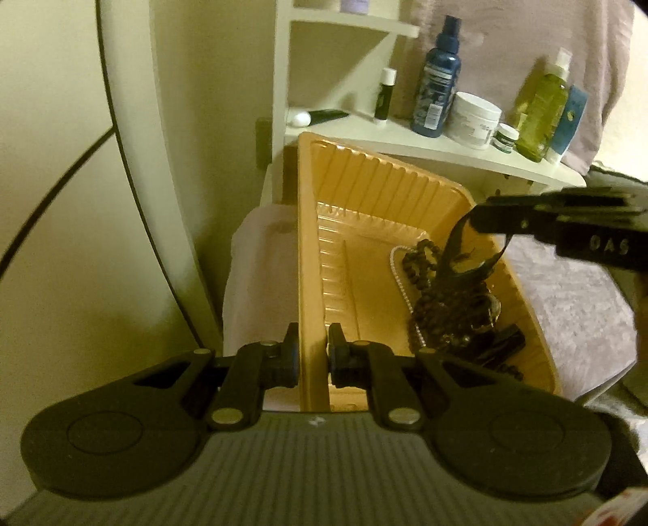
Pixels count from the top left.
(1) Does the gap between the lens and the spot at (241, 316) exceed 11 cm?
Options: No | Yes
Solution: Yes
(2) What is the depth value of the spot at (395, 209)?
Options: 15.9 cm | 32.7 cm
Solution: 32.7 cm
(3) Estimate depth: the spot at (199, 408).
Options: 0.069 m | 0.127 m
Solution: 0.069 m
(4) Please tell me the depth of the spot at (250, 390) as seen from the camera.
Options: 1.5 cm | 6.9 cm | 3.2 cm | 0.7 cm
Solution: 6.9 cm
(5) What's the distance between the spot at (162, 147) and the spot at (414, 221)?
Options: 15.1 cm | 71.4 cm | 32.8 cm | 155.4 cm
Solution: 32.8 cm
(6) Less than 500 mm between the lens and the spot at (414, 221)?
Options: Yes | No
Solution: Yes
